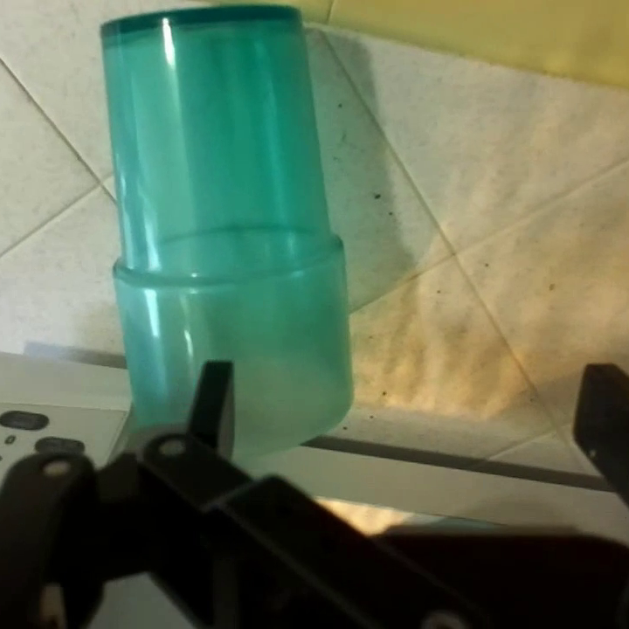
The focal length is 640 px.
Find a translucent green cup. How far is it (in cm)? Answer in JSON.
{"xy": [224, 175], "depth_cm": 20.0}
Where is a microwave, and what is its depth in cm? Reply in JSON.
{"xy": [31, 379], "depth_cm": 27.5}
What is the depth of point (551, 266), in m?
0.276
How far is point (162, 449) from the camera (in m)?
0.113
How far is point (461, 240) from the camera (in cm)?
27.3
